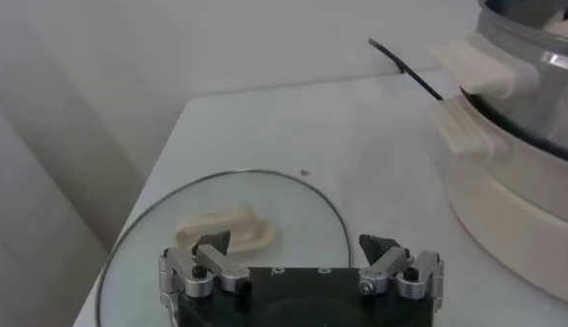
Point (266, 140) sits 0.540 m from the camera.
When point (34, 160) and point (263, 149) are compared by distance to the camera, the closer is point (263, 149).
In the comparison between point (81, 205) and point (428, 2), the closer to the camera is point (428, 2).
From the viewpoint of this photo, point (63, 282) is 0.648 m away.
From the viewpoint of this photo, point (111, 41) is 0.618 m away.
